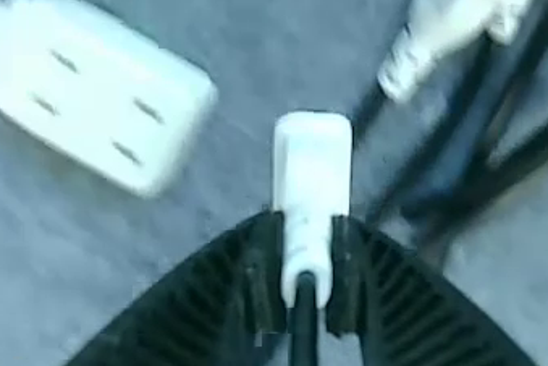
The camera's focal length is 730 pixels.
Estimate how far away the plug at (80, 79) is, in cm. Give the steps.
Real size ≈ 3.4 cm
Opposite edges: (45, 141), (114, 20)
Apparent size = √((114 − 45)² + (141 − 20)²) = 139 px
Distance = focal length × real size / apparent size = 730 × 3.4 / 139 = 17.9 cm
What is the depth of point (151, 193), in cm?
19.6
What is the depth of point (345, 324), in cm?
11.7
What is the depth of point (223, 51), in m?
0.188
